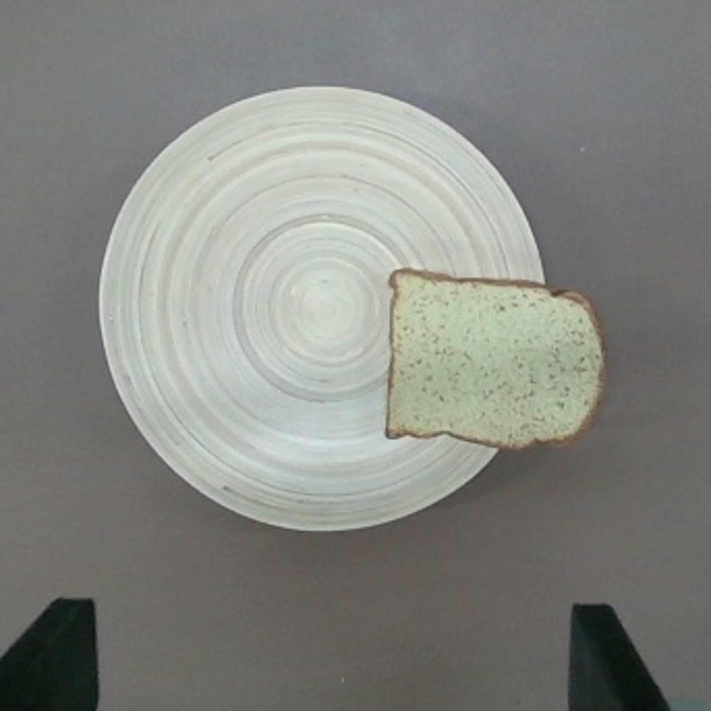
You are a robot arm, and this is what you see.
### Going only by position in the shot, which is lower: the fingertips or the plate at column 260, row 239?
The fingertips

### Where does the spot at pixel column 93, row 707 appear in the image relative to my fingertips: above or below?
Below

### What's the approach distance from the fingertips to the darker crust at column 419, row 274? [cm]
38.5cm

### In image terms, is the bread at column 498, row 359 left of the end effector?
No

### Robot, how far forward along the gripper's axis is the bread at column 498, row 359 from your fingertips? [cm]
36.0cm

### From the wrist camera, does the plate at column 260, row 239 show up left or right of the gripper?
Left

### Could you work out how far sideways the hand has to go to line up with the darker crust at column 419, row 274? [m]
Right by 0.031m

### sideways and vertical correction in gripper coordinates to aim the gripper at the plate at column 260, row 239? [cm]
Left by 7.9cm, up by 8.0cm

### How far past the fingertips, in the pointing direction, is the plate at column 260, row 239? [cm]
40.0cm

